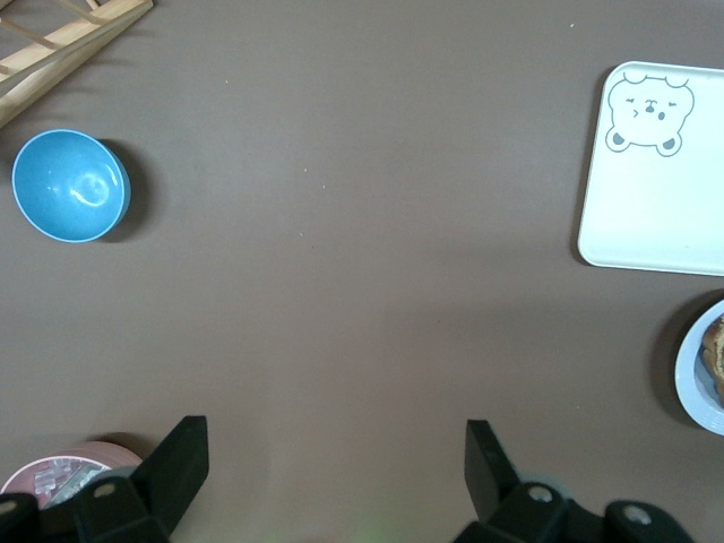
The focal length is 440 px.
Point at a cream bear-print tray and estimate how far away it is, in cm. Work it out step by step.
Position in the image: (654, 192)
Edge pixels: (649, 270), (665, 64)
Apparent size = √((665 − 649)² + (270 − 64)²) = 207 px
True size ≈ 27.2 cm
Depth = focal length × true size / apparent size = 440 × 27.2 / 207 = 57.8 cm
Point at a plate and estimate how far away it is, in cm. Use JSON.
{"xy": [695, 384], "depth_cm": 62.1}
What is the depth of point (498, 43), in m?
0.562
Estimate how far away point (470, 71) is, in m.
0.567
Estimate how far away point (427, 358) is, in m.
0.631
